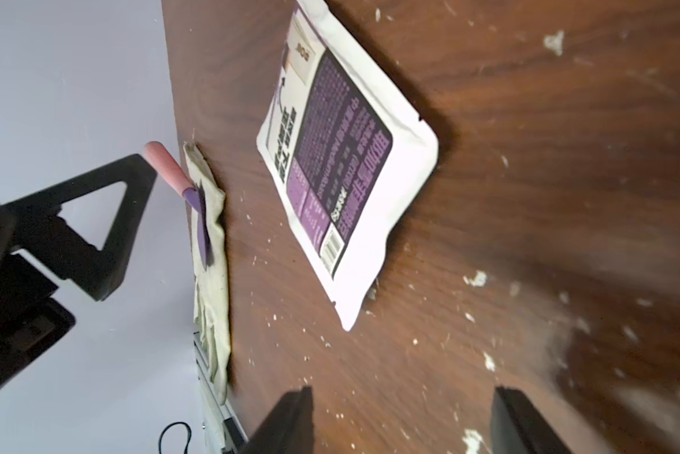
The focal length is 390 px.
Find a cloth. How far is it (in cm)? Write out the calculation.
Pixel: (211, 279)
Opposite edges: (202, 156), (219, 404)
Apparent size = √((219 − 202)² + (404 − 156)²) = 249 px
Real size ≈ 28.0 cm
Depth = focal length × real size ÷ apparent size = 390 × 28.0 ÷ 249 = 43.9 cm
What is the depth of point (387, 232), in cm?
14.3
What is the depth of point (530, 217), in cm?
10.1
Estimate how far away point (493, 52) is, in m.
0.104
